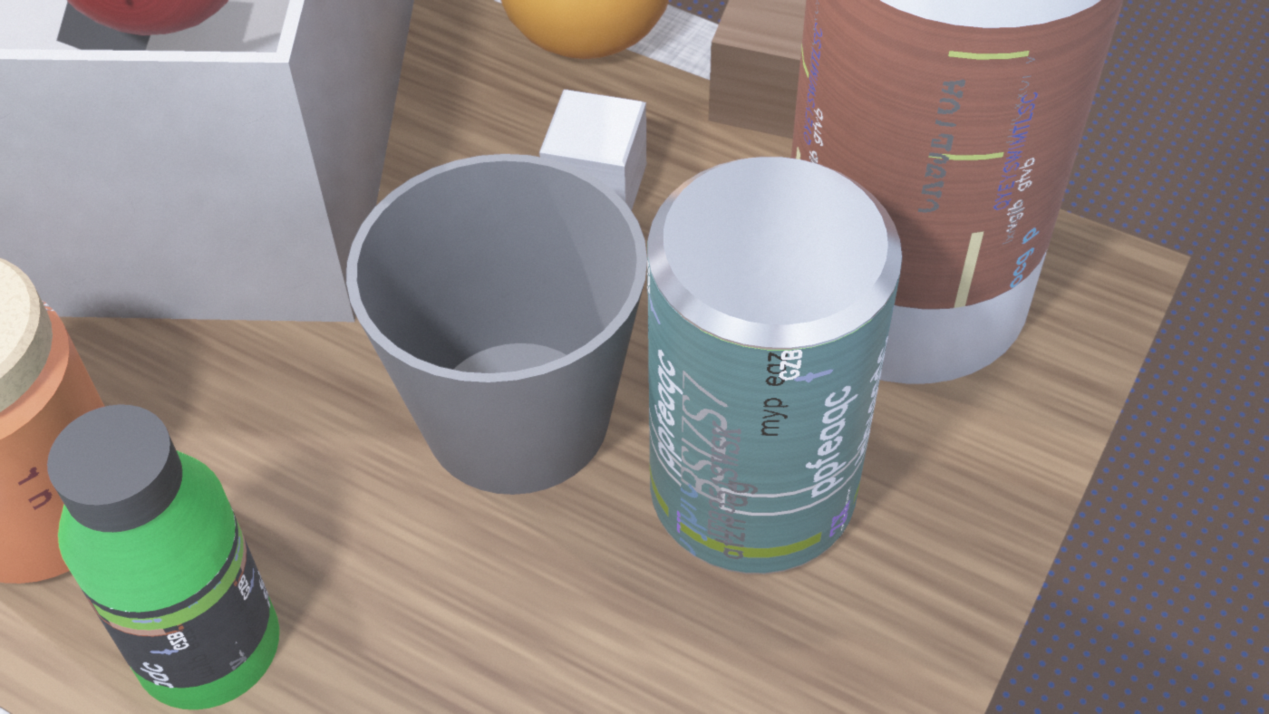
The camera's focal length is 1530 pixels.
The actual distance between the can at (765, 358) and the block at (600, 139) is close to 18.3 cm.
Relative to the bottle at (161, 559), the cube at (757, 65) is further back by 17.5 cm.
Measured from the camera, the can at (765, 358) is 38.2 cm away.
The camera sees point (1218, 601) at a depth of 144.2 cm.
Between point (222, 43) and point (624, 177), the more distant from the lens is point (222, 43).
